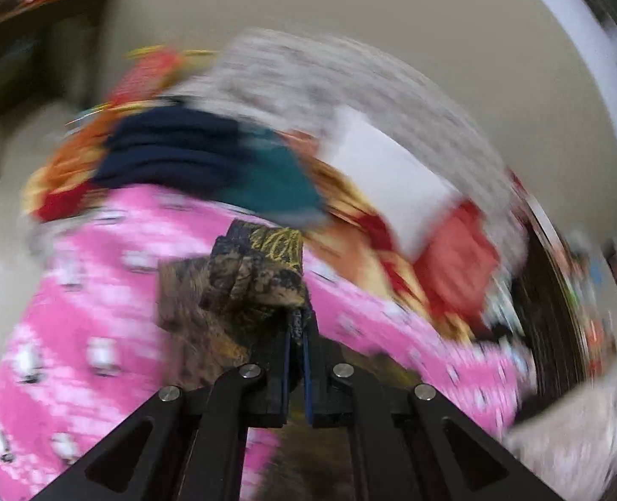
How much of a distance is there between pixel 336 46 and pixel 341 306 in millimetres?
707

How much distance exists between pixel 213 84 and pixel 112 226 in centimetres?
59.0

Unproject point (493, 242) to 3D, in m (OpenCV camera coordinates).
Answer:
(0.712, -0.031, 0.821)

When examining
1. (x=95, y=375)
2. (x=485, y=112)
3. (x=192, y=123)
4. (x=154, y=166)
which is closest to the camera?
(x=95, y=375)

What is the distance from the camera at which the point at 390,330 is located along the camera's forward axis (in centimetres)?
49.1

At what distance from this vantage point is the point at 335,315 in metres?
0.47

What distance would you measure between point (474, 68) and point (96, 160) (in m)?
1.19

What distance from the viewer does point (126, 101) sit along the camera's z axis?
0.69m

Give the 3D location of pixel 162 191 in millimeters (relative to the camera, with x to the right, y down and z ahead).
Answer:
(-231, -95, 362)

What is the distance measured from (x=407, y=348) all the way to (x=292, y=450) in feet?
1.08

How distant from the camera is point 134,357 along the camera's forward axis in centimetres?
23.0

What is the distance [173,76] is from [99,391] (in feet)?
3.57

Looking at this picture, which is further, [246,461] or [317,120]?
[317,120]

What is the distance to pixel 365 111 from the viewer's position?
645 millimetres

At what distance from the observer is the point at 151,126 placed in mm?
352

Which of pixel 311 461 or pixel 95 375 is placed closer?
pixel 95 375

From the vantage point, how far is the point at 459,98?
74.2 cm

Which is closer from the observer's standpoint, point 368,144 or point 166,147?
point 166,147

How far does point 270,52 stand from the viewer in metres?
0.58

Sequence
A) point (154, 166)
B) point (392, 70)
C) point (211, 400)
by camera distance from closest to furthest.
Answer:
point (211, 400) → point (154, 166) → point (392, 70)

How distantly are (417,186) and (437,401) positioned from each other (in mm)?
704

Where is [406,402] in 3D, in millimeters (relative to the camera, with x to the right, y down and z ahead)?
(30, 45, 65)

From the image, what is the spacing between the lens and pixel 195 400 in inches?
2.49
